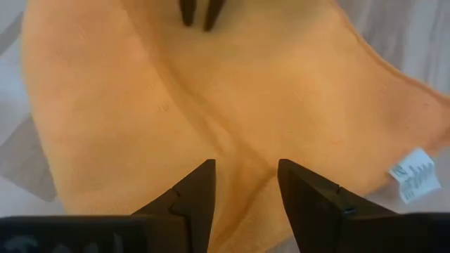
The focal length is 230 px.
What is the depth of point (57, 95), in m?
0.133
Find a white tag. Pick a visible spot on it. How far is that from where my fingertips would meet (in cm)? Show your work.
Where the fingertips would meet: at (247, 166), depth: about 10.9 cm
White tag: at (412, 172), depth: about 13.6 cm
Ahead = object depth - fingertip depth = 13.6 - 10.9 = 2.7 cm
Right of the fingertips: about 10.2 cm
Down from the fingertips: about 0.9 cm
Straight-line distance = sqrt(ahead^2 + right^2 + down^2) = sqrt(2.7^2 + 10.2^2 + 0.9^2) = 10.6 cm
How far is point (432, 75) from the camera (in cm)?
16.6
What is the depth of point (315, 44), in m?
0.161
